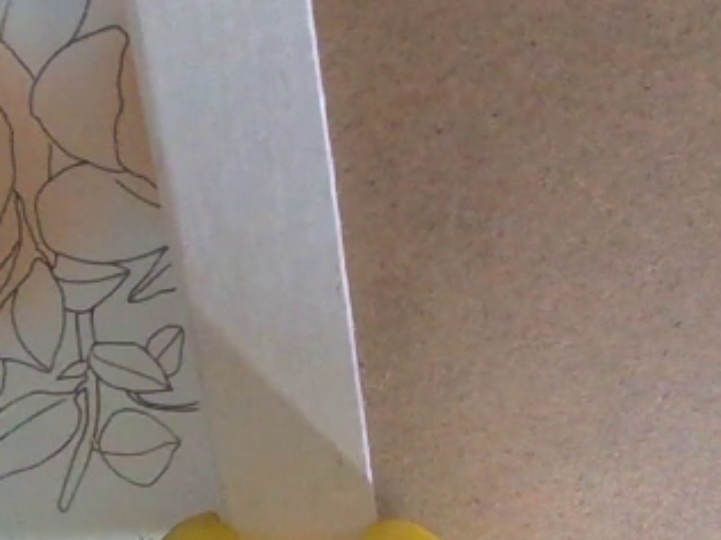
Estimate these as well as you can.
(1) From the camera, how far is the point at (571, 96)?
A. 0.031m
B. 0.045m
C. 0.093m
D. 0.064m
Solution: C
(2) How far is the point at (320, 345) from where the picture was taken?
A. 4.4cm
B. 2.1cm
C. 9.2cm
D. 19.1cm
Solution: C
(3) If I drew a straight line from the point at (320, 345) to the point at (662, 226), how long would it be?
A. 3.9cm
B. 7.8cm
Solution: A
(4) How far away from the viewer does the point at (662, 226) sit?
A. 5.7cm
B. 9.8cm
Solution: B
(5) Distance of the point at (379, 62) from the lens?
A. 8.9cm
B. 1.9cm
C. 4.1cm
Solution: A
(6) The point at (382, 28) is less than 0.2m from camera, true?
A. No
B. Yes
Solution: B
